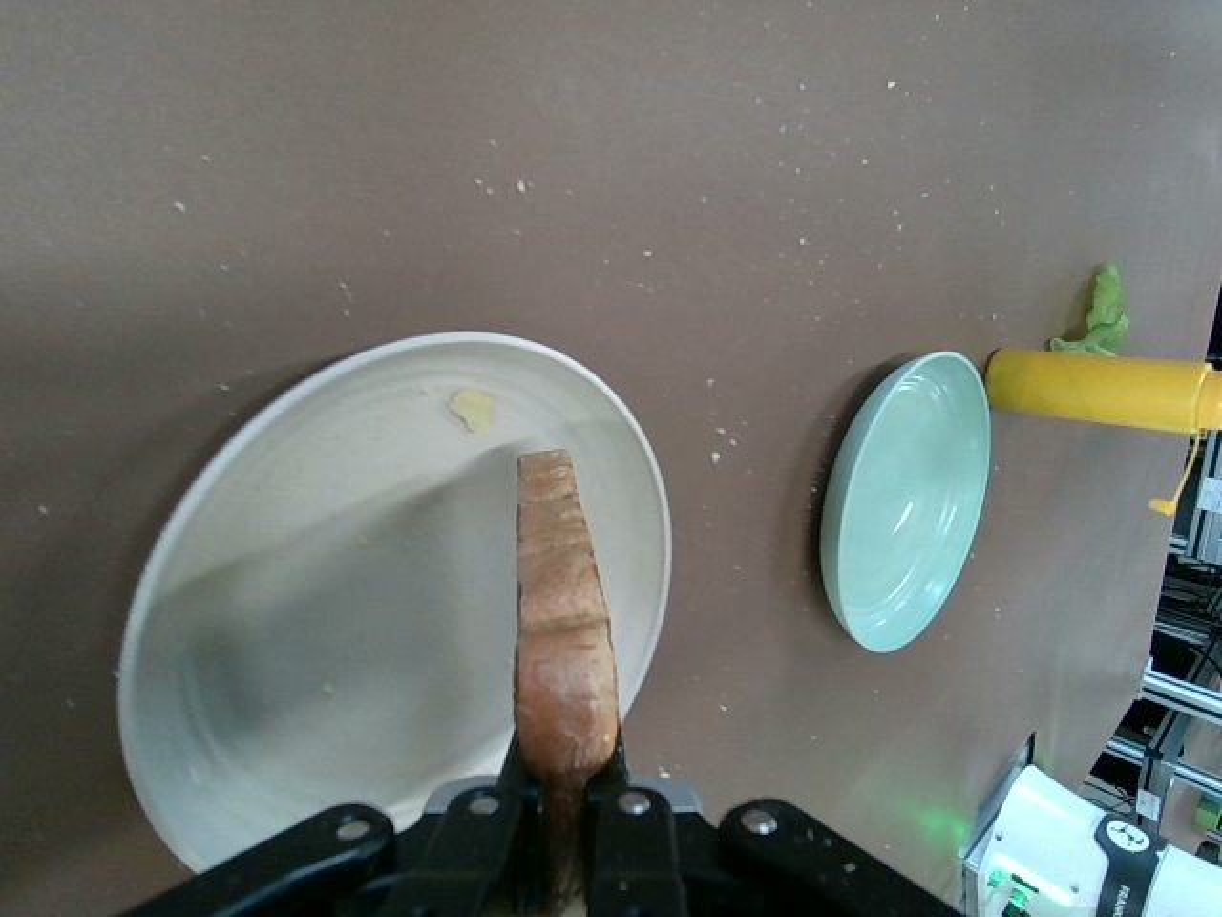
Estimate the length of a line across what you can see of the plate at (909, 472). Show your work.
True size: about 19.2 cm
Edges: (862, 644), (946, 351)
Size in pixels = sqrt((946 - 862)^2 + (644 - 351)^2) = 305 px
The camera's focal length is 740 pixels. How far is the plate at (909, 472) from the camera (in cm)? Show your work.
Depth = focal length * true size / size in pixels = 740 * 19.2 / 305 = 46.6 cm
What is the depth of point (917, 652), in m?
0.588
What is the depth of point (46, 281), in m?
0.178
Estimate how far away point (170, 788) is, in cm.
20.1
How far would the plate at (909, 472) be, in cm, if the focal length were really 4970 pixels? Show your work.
Depth = focal length * true size / size in pixels = 4970 * 19.2 / 305 = 312.9 cm
